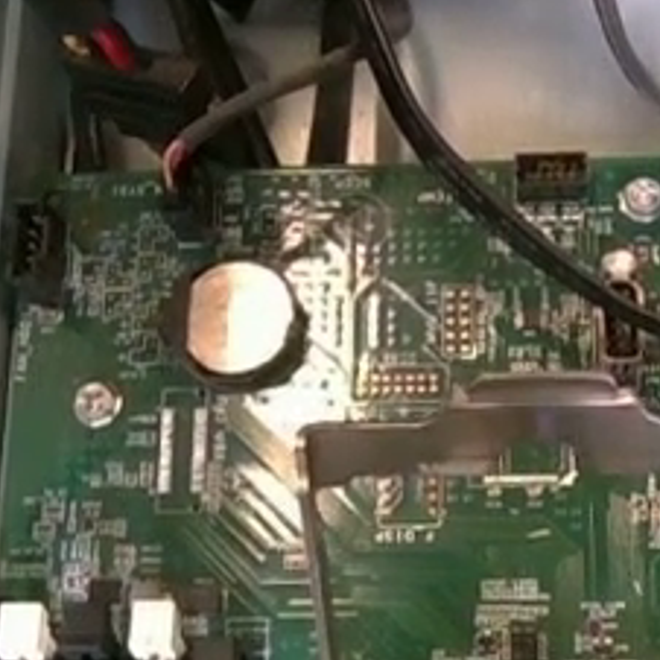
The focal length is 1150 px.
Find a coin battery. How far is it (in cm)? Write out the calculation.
Position in the image: (240, 316)
Edges: (245, 258), (245, 392)
Size in the image = 392 - 258 = 134 px
Actual size ≈ 2.3 cm
Depth = focal length · actual size / size in the image = 1150 · 2.3 / 134 = 19.7 cm
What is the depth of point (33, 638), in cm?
17.0
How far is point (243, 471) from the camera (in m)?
0.193
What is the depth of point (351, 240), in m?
0.202
